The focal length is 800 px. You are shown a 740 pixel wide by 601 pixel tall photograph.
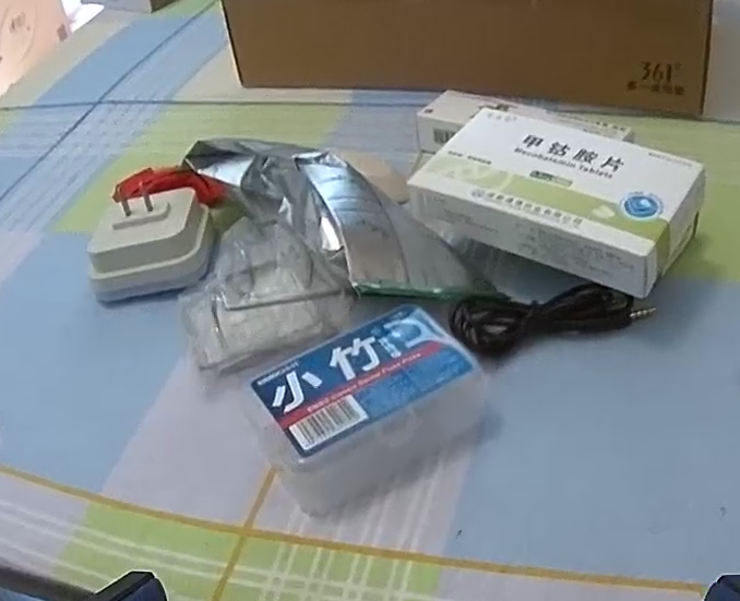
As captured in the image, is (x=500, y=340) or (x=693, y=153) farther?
(x=693, y=153)

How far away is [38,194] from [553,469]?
40.5 cm

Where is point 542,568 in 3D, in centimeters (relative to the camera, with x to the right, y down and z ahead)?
(6.0, 9.4, 27.1)

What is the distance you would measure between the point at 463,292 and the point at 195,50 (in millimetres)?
435

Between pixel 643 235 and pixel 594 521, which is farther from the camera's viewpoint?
pixel 643 235

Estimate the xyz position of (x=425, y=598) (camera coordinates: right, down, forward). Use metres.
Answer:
(0.018, 0.102, 0.268)

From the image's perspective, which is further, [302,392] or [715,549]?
[302,392]

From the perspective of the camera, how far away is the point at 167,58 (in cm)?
67.9

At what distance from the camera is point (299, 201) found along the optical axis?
405 millimetres

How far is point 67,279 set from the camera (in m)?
0.446

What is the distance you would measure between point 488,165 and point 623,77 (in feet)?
0.600

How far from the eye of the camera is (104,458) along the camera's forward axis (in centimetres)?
33.7

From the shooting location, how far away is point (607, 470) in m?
0.300

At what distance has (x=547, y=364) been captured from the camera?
34.7 centimetres

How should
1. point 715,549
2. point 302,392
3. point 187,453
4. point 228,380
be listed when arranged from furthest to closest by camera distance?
point 228,380 > point 187,453 > point 302,392 > point 715,549

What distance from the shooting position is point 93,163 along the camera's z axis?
557 mm

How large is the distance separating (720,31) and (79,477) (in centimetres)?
57.6

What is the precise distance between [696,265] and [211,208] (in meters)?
0.266

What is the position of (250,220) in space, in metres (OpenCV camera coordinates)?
(-0.065, -0.044, 0.442)

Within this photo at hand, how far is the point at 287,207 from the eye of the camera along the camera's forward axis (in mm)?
419

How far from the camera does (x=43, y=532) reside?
0.309 metres

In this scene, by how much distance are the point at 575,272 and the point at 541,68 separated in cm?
22.2

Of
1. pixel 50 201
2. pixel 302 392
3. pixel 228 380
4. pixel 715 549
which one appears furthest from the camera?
pixel 50 201
